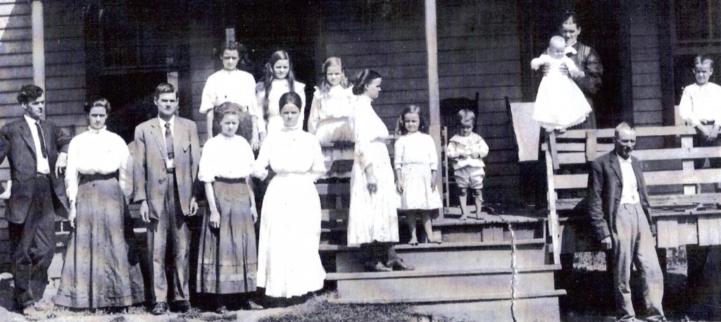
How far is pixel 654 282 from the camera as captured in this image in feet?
24.6

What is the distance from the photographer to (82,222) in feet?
24.0

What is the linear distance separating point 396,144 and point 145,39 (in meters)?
5.59

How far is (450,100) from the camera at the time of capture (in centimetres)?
1152

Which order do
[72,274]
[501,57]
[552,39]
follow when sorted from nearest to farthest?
[72,274], [552,39], [501,57]

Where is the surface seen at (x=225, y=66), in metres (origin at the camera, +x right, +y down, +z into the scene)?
(-1.46, -1.02, 8.41)

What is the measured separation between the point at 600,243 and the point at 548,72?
6.82ft

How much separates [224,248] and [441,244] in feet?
6.96

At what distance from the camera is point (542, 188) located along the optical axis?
9.07 metres

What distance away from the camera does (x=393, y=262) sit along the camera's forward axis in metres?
7.62

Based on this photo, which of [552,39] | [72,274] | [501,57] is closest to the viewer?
[72,274]

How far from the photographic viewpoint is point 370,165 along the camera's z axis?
747 cm

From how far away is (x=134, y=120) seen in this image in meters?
11.8

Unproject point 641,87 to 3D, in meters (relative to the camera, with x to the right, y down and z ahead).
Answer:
(4.01, -1.04, 11.08)

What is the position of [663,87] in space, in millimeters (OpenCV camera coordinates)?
(4305, -1050, 11031)

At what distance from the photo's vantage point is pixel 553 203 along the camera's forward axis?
7.91m

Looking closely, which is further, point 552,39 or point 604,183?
point 552,39

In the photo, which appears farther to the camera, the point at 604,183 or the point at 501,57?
the point at 501,57

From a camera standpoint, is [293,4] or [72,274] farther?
[293,4]

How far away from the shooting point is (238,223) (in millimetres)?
7289

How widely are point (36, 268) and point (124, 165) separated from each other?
144 centimetres

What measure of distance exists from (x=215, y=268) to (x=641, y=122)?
6.73 metres

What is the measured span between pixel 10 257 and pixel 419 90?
609 centimetres
